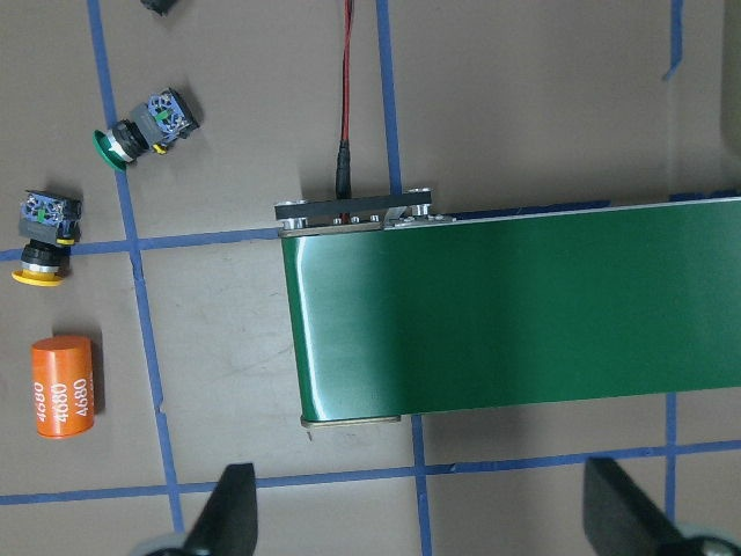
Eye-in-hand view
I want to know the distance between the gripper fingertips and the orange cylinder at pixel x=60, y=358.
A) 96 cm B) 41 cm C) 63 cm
B
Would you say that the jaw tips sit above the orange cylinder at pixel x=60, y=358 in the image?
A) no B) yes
A
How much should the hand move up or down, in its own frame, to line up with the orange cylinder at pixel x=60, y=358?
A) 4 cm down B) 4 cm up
A
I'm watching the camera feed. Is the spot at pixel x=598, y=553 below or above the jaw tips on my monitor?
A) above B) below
B
